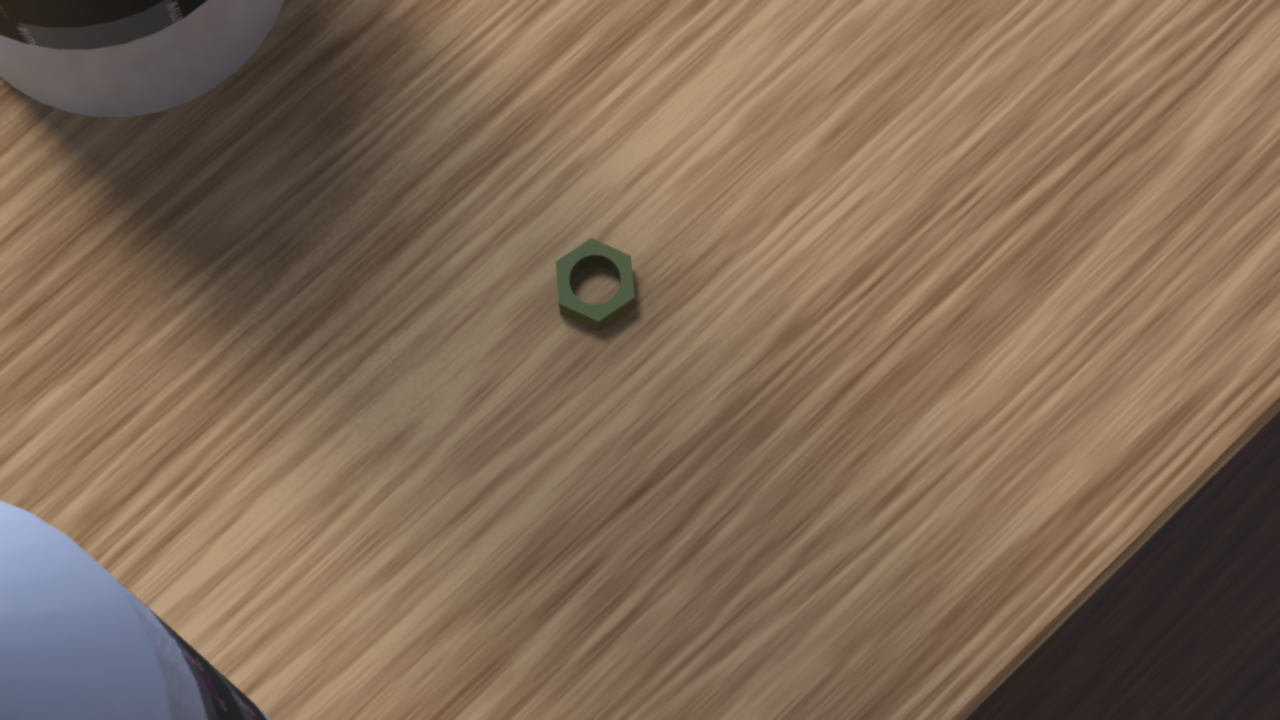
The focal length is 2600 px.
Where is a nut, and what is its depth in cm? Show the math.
Position in the image: (588, 259)
Edge pixels: (591, 238), (599, 331)
Size in the image = √((599 - 591)² + (331 - 238)²) = 93 px
True size ≈ 2.0 cm
Depth = focal length × true size / size in the image = 2600 × 2.0 / 93 = 55.9 cm
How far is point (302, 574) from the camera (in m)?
0.542
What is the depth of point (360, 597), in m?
0.541
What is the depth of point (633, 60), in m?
0.571
